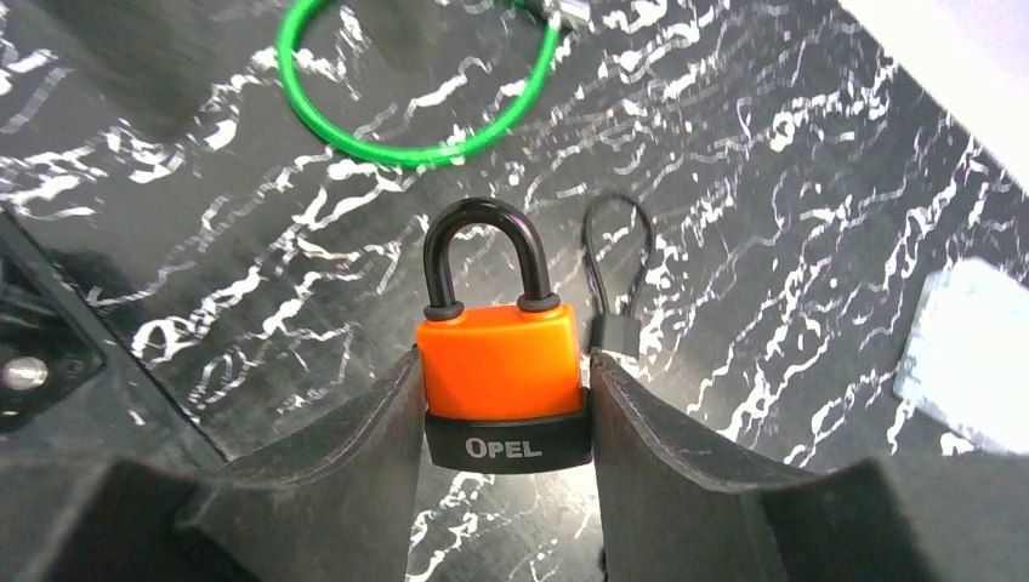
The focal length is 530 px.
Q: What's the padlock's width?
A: 0.041 m
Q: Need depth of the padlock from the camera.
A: 0.134 m
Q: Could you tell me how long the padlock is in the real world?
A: 0.071 m
